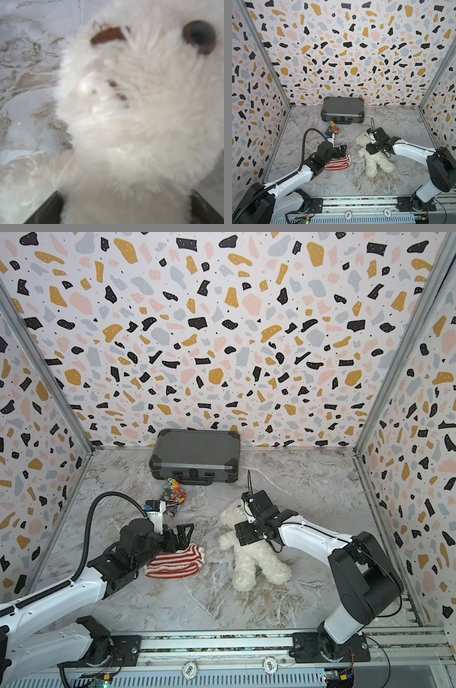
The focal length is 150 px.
<question>to get to the teddy bear seen at x=146, y=94, which way does the gripper go and how far on each axis
(in m) Number only. Positive means right and up and forward.</question>
<answer>0.011, 0.062, 0.005</answer>
